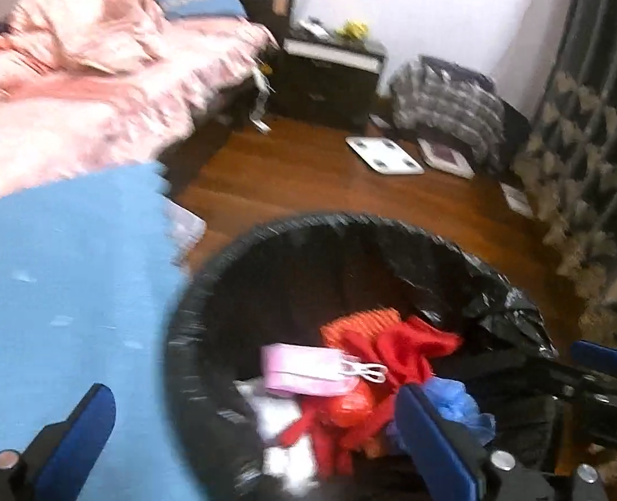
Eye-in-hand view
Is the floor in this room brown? Yes, it is.
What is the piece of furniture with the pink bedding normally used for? It is a bed, normally used for sleeping or resting.
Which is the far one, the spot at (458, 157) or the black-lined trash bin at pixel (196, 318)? spot at (458, 157)
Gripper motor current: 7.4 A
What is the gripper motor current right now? The gripper motor current is 7.4 A.
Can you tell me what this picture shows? A robot's or hand-held gripper is over a black-lined bin holding red, pink, orange, white and blue items, in a bedroom with a pink-covered bed, a dark nightstand and a patterned curtain.
